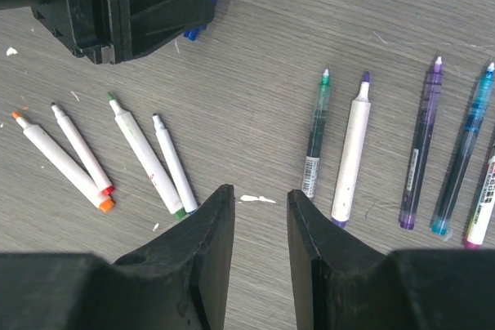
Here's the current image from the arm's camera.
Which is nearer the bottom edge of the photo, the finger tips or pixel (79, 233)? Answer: Pixel (79, 233) is closer to the bottom edge than the finger tips.
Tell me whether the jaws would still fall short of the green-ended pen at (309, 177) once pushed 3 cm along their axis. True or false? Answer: true
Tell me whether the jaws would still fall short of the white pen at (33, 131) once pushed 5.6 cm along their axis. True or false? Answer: true
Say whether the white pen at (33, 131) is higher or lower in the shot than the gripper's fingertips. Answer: In the shot, the white pen at (33, 131) appears higher than the gripper's fingertips.
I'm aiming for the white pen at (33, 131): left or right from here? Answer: Relative to the gripper, the white pen at (33, 131) is on the left.
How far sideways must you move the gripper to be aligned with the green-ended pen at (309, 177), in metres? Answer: In the left-right direction, the green-ended pen at (309, 177) is displaced from the claw by 0.035 m right.
